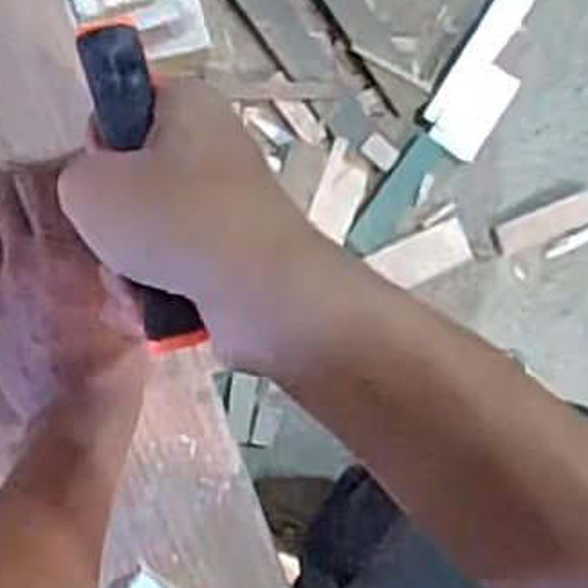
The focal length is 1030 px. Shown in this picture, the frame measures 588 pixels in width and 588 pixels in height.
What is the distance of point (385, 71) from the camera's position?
4.113 feet

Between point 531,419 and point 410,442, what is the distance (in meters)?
0.04

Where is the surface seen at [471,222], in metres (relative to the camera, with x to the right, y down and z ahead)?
(0.221, -0.088, 1.272)

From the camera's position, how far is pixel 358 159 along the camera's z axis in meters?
1.25

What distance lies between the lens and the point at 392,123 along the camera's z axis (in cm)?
125.4

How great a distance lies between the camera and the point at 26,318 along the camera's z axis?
489 mm

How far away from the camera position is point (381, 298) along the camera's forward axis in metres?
0.28

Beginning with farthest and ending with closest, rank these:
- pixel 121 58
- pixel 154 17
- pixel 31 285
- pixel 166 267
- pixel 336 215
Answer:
1. pixel 336 215
2. pixel 154 17
3. pixel 31 285
4. pixel 121 58
5. pixel 166 267

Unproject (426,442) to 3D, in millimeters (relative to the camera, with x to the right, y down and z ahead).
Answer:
(36, 41, 280)

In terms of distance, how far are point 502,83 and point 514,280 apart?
241 millimetres

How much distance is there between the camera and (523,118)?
125.6cm

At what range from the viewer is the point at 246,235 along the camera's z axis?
11.64 inches

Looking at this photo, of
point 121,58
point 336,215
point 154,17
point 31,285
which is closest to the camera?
point 121,58

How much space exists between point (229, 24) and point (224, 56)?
0.04 metres

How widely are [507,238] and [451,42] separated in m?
0.25

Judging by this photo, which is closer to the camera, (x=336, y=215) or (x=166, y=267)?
(x=166, y=267)

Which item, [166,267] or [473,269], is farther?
[473,269]

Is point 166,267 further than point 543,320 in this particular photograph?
No

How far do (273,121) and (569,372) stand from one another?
0.48 metres

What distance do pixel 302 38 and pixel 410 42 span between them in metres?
0.13

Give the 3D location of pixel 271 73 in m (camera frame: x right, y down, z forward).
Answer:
(-0.026, -0.264, 1.241)

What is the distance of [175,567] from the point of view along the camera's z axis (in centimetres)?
55.1

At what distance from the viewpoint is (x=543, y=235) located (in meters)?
1.27
